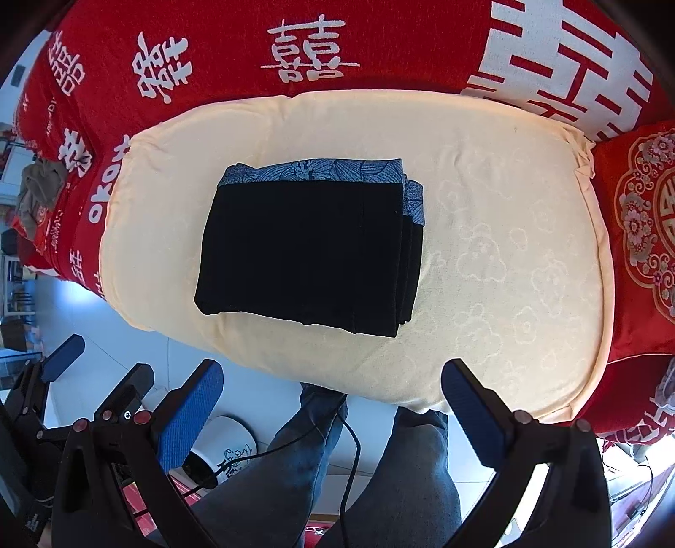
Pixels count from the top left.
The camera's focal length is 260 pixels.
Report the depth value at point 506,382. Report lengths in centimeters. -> 29.2cm, roughly.
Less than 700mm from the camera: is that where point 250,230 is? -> Yes
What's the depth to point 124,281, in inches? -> Close to 18.0in.
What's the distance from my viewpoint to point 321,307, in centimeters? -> The camera is 27.7cm from point 321,307.
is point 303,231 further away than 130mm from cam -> Yes
